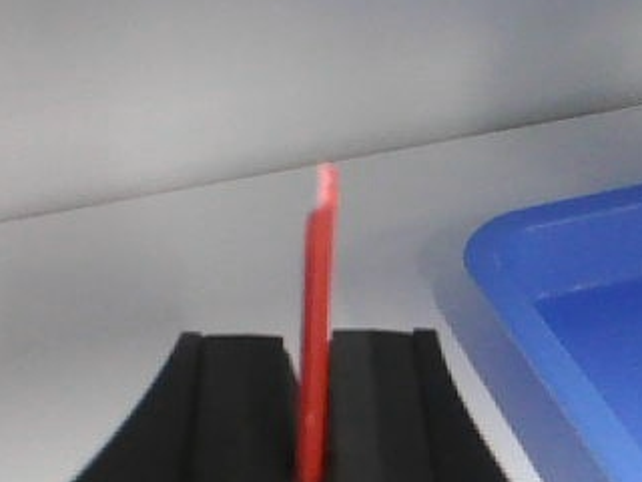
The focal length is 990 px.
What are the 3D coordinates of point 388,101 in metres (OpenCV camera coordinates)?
(0.037, -0.076, 0.534)

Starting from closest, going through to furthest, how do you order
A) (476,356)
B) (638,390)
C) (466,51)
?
(638,390)
(476,356)
(466,51)

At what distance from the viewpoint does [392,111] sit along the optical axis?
537 mm

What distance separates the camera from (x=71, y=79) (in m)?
0.492

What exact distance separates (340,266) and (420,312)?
54 mm

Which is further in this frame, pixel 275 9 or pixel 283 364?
pixel 275 9

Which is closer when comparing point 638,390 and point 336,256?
point 638,390

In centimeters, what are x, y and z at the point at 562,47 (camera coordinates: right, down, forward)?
(13.3, -10.6, 53.8)

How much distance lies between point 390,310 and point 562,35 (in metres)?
0.213

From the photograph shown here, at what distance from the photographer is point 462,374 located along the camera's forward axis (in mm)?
375

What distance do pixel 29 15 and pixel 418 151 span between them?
0.701 ft

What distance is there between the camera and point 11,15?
0.470 meters

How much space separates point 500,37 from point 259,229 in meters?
0.171

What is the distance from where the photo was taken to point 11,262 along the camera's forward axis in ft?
1.579

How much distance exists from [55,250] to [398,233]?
0.168 meters

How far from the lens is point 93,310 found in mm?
439

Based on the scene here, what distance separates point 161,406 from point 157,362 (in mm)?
309

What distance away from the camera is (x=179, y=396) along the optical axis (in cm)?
10.3

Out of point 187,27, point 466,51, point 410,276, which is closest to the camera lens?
point 410,276

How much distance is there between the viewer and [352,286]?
43.4 centimetres

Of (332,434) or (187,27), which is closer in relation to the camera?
(332,434)

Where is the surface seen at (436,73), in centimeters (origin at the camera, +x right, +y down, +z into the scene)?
(6.3, -9.1, 53.1)

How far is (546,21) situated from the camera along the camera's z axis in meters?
0.529
